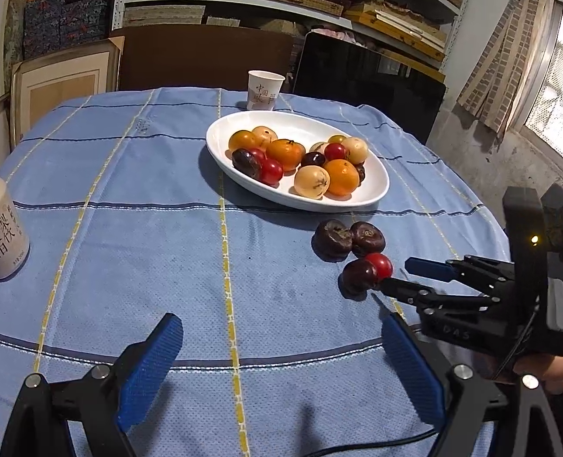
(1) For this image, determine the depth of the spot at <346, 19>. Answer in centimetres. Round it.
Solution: 108 cm
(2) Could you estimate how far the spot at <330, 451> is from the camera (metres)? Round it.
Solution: 0.13 m
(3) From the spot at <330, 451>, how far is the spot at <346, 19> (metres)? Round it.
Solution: 1.61 m
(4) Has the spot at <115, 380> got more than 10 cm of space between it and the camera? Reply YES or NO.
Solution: NO
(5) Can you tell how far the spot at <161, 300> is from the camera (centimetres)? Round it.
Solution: 19 cm
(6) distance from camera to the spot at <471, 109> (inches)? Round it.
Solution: 47 in
